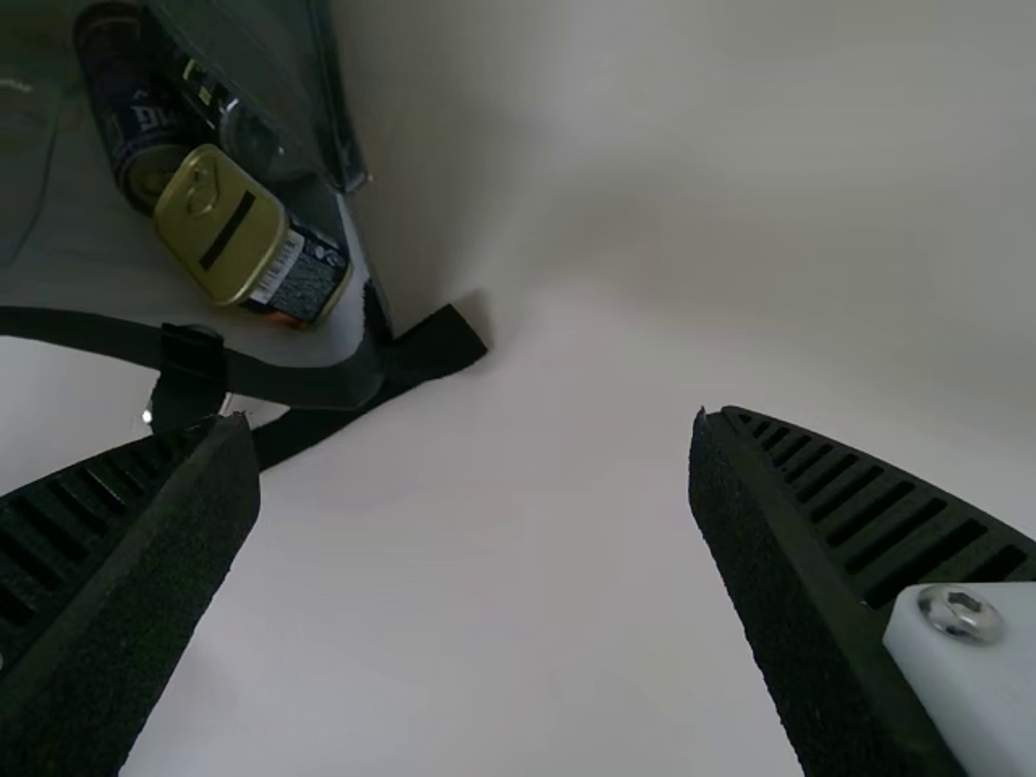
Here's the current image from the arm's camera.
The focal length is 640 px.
how wide is the can at column 253, row 258, more than 10 centimeters?
Answer:
no
Tell me how far into the scene the can at column 253, row 258 sits, measured from the camera.
Answer:
29.1 centimeters
